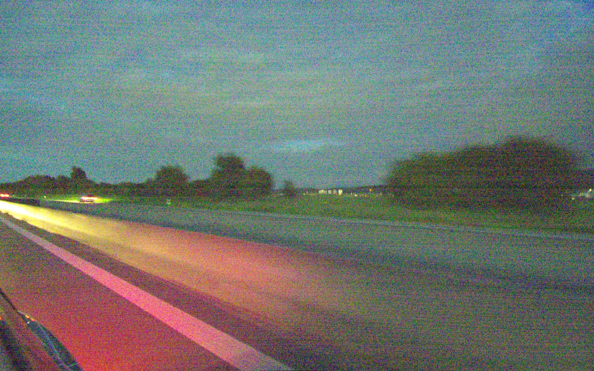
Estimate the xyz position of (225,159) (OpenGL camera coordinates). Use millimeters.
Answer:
(-10111, 3559, -46391)

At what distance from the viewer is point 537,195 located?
2018 centimetres

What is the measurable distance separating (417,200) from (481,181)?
15.7 feet

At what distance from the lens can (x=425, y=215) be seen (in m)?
22.2

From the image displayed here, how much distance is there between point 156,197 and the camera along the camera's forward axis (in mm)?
60034

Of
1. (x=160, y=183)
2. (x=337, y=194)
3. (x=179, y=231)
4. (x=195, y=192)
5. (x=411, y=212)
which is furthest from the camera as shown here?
(x=160, y=183)

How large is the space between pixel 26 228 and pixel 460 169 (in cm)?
2688

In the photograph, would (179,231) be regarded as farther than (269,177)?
No

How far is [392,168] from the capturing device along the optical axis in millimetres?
28931

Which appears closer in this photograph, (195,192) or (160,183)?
(195,192)

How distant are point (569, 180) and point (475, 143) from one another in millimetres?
5864

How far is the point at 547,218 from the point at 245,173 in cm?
3125

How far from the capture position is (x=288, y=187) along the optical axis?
36.7 metres

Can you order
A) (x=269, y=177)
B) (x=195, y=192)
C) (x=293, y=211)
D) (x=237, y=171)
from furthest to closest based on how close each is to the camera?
(x=195, y=192)
(x=237, y=171)
(x=269, y=177)
(x=293, y=211)

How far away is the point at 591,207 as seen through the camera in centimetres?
1927

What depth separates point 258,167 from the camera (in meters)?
42.5

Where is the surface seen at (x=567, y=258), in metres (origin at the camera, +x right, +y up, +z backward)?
(3.84, -1.00, -4.31)

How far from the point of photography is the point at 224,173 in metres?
45.0

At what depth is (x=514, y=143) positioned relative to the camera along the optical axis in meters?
21.9

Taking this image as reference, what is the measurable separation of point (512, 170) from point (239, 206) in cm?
2665

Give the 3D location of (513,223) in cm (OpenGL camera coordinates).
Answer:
(1301, -226, -1814)

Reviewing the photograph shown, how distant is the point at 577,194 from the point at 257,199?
3007 cm

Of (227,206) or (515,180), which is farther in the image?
(227,206)
